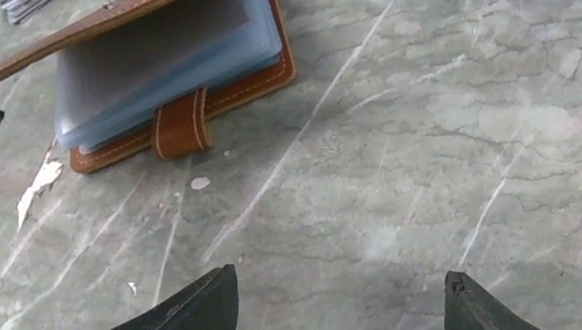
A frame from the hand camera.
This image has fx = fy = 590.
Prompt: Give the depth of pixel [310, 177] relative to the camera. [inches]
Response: 8.4 in

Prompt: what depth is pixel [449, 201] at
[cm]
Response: 18.7 cm

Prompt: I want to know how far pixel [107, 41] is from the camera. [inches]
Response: 10.0 in

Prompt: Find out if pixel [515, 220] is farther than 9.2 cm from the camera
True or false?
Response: True

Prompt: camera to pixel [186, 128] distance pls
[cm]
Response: 22.9 cm

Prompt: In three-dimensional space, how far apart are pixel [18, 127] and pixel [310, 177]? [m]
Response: 0.156 m

